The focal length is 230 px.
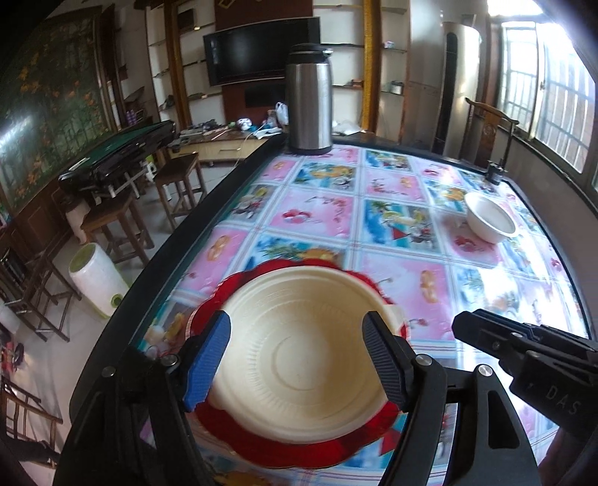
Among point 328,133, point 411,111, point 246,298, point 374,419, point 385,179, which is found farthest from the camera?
point 411,111

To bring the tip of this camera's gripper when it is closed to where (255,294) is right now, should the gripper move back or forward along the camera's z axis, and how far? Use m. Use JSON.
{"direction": "forward", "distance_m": 0.059}

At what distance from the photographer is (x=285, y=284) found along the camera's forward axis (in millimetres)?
200

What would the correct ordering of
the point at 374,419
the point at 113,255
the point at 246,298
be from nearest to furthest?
the point at 374,419, the point at 246,298, the point at 113,255

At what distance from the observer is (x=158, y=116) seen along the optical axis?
2.20 meters

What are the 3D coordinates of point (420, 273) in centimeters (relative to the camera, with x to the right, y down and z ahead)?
(16.5, 2.7, 27.7)

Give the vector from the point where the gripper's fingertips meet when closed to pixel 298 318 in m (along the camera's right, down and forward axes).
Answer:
(0.002, 0.023, 0.071)

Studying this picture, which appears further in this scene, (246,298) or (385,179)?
(385,179)

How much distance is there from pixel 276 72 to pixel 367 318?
8.038 feet

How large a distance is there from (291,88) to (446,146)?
1.78m

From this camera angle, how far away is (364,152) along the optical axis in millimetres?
585

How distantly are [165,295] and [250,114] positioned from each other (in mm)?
2540

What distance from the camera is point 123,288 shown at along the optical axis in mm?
1056

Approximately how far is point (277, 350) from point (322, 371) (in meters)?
0.04

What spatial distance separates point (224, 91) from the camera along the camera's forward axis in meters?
2.02

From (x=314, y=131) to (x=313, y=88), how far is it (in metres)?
0.12

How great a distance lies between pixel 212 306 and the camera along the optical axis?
0.20 m

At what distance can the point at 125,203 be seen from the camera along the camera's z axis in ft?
3.47

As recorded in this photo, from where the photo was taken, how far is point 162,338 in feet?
0.72

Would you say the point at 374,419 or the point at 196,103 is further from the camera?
the point at 196,103

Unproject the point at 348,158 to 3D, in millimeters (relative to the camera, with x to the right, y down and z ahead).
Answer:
(134, -244, 547)

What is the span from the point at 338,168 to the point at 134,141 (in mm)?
1497

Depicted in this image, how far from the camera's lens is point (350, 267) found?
0.958 feet

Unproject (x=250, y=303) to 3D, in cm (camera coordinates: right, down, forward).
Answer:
(-3.8, 4.2, 18.8)

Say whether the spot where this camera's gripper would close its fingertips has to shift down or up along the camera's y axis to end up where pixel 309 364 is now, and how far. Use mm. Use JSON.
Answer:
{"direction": "down", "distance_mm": 59}

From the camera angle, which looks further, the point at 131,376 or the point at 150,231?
the point at 150,231

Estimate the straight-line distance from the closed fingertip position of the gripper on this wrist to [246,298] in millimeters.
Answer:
69
